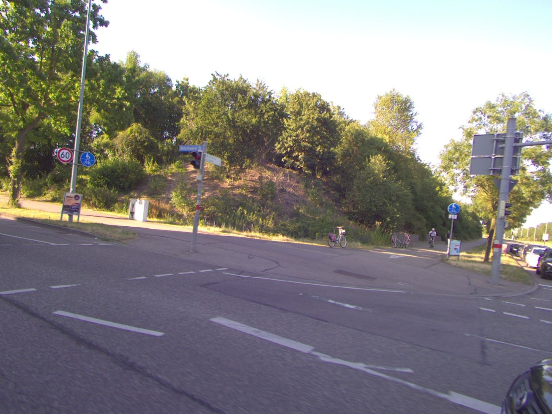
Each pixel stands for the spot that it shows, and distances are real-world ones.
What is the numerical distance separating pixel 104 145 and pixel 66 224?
17913 millimetres

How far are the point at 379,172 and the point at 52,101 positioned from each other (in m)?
24.6

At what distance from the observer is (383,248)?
23.7m

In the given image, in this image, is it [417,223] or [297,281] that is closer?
[297,281]

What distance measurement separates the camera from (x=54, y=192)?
87.6ft

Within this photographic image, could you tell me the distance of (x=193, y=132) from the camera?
23774mm

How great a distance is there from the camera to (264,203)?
23171 mm

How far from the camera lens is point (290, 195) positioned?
28.1 m

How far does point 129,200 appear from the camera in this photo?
844 inches

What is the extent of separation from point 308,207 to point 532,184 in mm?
13906

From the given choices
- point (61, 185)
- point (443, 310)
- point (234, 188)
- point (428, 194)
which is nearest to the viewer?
point (443, 310)

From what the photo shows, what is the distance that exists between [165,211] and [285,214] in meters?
7.62

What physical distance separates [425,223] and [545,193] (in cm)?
3520

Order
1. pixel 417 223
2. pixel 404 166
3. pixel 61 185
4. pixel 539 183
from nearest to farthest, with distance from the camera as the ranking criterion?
pixel 539 183
pixel 61 185
pixel 404 166
pixel 417 223

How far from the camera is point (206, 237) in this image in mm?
14838

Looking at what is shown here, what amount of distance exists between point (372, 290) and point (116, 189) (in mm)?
22080

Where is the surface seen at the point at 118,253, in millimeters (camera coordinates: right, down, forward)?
(-4304, 1226, 9109)

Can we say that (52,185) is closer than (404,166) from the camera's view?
Yes

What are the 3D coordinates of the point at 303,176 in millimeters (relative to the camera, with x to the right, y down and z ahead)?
(2551, -2714, 31994)

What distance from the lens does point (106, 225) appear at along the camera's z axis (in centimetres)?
1416

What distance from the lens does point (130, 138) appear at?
2824 centimetres

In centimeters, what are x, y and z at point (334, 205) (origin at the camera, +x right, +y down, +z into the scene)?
(566, -17, 3315)
